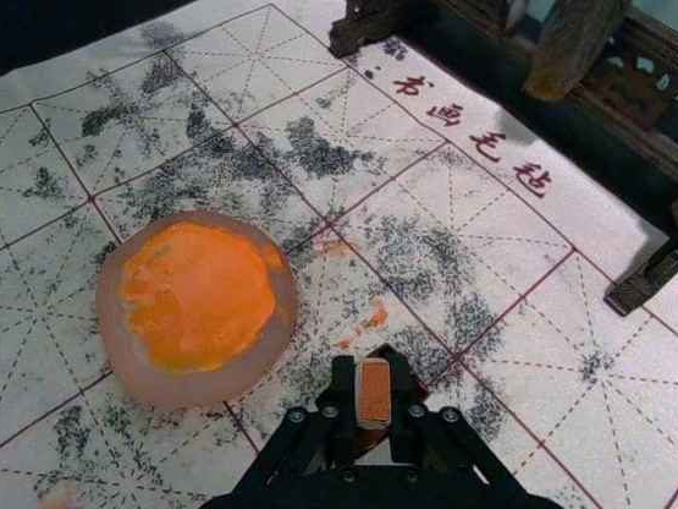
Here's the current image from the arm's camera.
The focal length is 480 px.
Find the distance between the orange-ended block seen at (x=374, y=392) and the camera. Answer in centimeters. about 14.2 centimeters
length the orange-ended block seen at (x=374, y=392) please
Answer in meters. about 0.020 meters
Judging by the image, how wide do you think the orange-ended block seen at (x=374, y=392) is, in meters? about 0.011 meters
